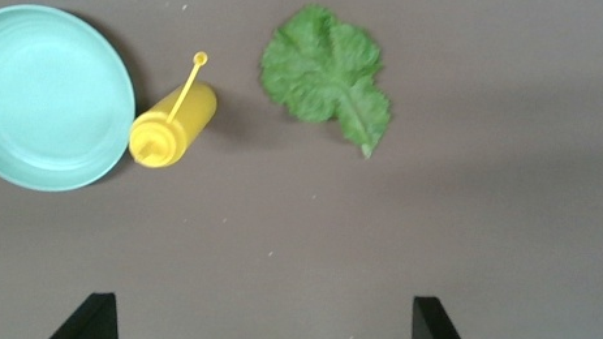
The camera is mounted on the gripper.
1. From the camera's view, which way should the yellow squeeze bottle at (164, 129) be slid if it is meant to get closer to the leaf at (321, 60) sideways: right or left?
[A] left
[B] right
B
2. If a vertical line swept across the image from left to right, which would it hit last: the yellow squeeze bottle at (164, 129) or the leaf at (321, 60)?
[A] the yellow squeeze bottle
[B] the leaf
B
